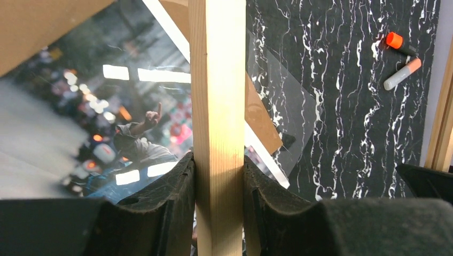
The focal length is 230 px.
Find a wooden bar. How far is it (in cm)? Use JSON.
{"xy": [216, 16], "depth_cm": 9.9}
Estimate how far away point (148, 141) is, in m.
0.308
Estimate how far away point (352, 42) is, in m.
0.454
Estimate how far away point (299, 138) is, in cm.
42.8
